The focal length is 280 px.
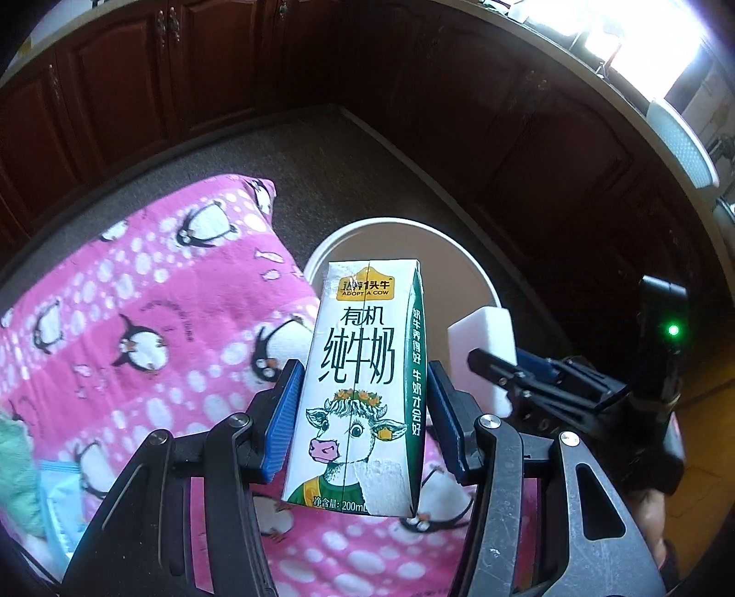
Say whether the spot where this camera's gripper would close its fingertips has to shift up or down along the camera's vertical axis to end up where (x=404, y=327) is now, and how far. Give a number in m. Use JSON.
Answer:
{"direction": "up", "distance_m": 0.024}

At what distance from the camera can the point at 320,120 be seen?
1.199 meters

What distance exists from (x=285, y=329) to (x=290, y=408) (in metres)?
0.105

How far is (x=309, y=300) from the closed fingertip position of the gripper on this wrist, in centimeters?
9.8

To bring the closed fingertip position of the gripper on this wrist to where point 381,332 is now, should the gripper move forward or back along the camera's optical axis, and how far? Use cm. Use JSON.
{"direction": "back", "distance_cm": 2.0}

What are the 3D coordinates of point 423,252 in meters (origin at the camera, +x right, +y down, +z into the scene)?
(0.089, -0.072, 0.412)

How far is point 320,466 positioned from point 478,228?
1098mm

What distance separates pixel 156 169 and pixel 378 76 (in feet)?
3.339

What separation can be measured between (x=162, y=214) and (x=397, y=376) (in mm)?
251

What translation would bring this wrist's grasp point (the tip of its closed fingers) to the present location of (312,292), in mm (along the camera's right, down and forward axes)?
(-40, -41, 90)

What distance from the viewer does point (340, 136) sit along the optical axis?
1.168m

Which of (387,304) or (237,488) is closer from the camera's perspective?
(237,488)

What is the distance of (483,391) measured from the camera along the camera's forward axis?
186mm

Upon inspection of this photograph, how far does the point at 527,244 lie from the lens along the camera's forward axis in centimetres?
87.3

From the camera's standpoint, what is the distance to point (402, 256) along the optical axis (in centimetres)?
42.6

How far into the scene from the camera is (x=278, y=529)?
131mm

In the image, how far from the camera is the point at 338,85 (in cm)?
110.4

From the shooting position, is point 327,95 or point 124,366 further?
point 327,95

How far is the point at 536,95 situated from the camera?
54.8 centimetres

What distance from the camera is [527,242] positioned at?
2.852 feet

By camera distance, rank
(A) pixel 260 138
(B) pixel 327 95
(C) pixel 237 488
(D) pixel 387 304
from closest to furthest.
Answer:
1. (C) pixel 237 488
2. (D) pixel 387 304
3. (A) pixel 260 138
4. (B) pixel 327 95

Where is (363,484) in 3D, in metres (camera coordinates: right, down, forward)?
(0.000, 0.060, 0.079)

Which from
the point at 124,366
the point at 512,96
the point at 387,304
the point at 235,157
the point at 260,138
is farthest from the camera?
the point at 260,138

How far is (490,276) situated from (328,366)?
1010 millimetres

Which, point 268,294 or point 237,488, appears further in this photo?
point 268,294

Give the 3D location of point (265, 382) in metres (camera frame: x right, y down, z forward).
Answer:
(-0.064, 0.053, 0.173)

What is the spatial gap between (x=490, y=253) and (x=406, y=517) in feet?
3.655
